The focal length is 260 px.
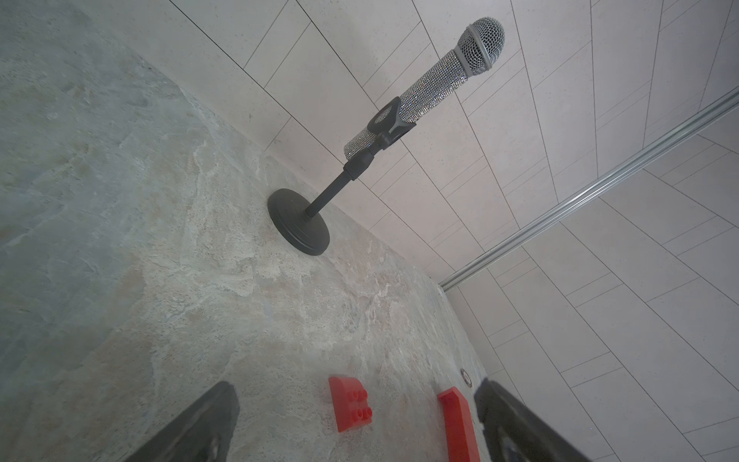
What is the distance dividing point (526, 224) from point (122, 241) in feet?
3.107

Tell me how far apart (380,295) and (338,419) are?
24.1 cm

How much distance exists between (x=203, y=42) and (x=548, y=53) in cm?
57.2

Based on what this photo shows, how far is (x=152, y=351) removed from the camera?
0.160 meters

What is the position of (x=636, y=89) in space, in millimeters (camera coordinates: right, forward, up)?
(605, 567, 311)

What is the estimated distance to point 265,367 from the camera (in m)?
0.213

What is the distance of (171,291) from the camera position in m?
0.189

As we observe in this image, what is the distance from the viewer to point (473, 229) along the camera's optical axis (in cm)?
77.2

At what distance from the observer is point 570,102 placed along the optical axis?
0.553m

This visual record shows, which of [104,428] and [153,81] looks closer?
[104,428]

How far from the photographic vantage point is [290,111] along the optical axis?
0.431m

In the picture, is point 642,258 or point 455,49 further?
point 642,258

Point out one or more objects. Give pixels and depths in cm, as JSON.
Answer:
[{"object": "sloped red brick", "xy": [351, 403], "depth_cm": 24.0}]

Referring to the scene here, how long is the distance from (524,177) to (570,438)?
0.601m

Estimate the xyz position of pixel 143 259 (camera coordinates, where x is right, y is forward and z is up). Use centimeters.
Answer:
(-15.7, 18.7, -1.2)

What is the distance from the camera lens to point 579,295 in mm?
707

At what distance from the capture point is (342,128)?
47.2cm

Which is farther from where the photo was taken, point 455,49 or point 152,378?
point 455,49
